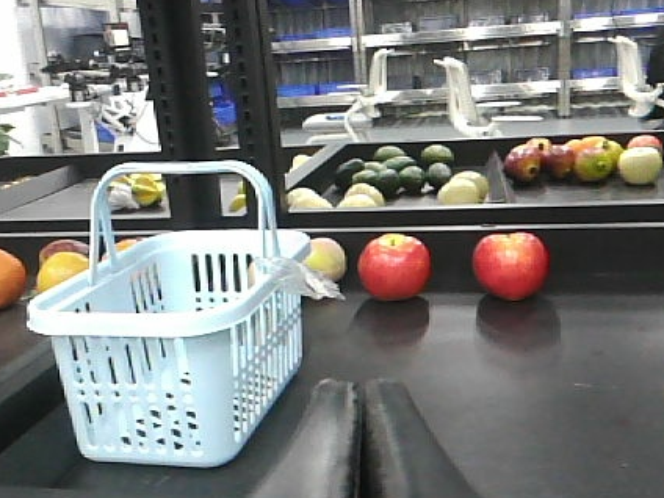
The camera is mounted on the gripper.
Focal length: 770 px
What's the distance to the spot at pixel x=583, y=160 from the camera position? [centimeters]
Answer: 163.4 cm
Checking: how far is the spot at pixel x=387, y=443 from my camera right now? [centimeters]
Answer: 9.5 cm
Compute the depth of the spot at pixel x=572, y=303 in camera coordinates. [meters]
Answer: 0.997 m
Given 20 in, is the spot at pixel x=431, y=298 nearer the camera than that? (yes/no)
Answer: no
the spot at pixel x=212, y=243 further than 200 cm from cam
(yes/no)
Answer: no
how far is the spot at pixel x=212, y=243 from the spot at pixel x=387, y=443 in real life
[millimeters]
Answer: 794 mm
